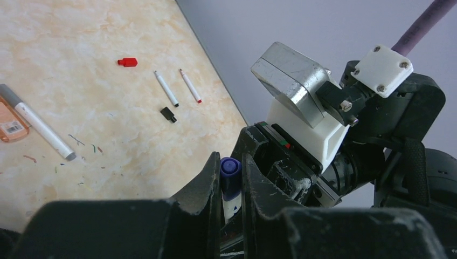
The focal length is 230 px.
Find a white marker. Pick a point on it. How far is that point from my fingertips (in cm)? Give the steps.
Where the fingertips would meet: pixel (232, 159), depth ≈ 14.9 cm
White marker: pixel (164, 84), depth ≈ 46.7 cm
Forward = object depth − fingertip depth = 46.7 − 14.9 = 31.8 cm
Right of the fingertips ≈ -13.7 cm
Down from the fingertips ≈ -10.9 cm
Total distance = √(forward² + right² + down²) = √(31.8² + (-13.7)² + (-10.9)²) = 36.3 cm
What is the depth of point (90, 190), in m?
0.310
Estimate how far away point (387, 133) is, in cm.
18.2
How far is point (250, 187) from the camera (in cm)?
9.1
